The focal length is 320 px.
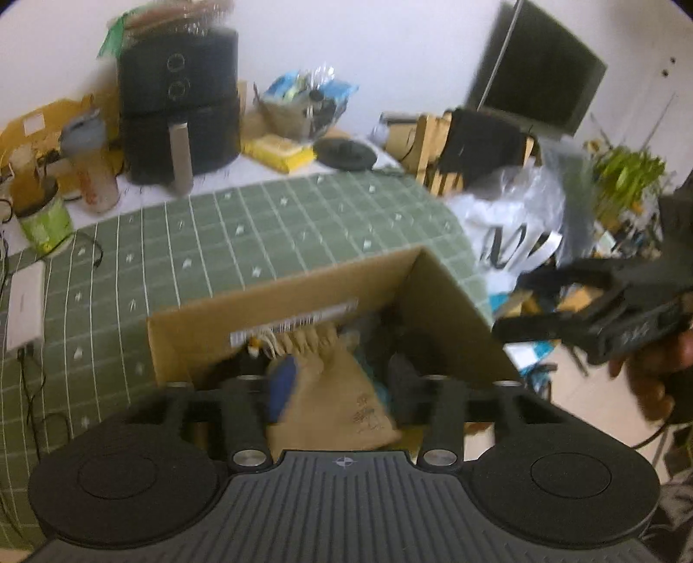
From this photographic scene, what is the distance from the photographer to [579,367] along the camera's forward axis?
4.335 feet

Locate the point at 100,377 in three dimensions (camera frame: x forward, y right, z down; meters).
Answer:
(0.313, -0.310, 0.112)

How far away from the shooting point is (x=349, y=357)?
0.914 ft

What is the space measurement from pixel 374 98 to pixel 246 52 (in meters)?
0.487

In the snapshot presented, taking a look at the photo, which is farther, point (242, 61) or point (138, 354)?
point (242, 61)

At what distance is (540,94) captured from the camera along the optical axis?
1074mm

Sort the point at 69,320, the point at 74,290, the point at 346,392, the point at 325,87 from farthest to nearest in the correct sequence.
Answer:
the point at 325,87 → the point at 74,290 → the point at 69,320 → the point at 346,392

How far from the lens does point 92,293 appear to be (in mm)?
379

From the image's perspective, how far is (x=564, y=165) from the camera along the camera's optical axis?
0.867 m

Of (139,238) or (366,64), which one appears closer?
(139,238)

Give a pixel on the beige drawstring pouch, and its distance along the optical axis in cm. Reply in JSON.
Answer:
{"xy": [342, 389], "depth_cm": 24.6}

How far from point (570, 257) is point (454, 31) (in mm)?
907

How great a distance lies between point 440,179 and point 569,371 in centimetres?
122.7

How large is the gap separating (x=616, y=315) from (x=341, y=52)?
1027mm

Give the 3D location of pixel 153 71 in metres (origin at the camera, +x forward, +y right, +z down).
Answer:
(0.386, -0.327, -0.375)

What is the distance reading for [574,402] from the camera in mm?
1182

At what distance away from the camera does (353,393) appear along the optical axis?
0.242 m

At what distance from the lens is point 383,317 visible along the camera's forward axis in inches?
14.36
